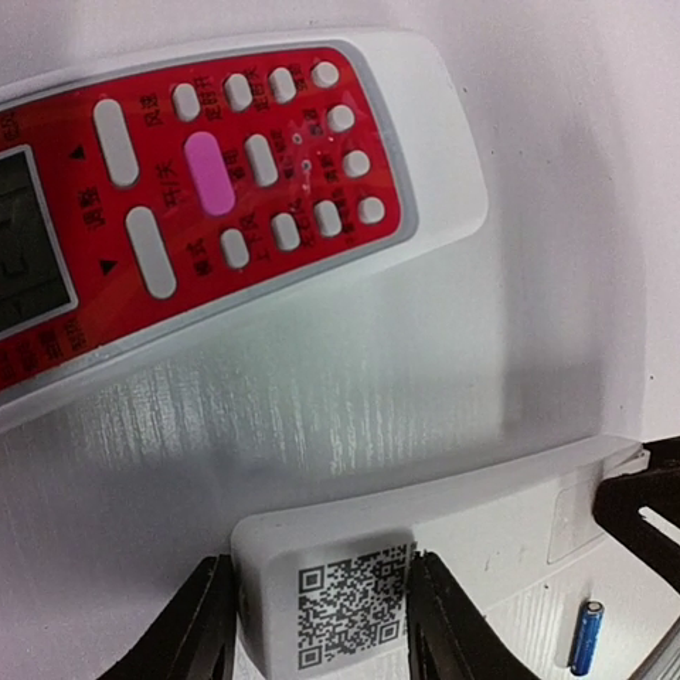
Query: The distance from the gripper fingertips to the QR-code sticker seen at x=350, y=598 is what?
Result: 0.009 metres
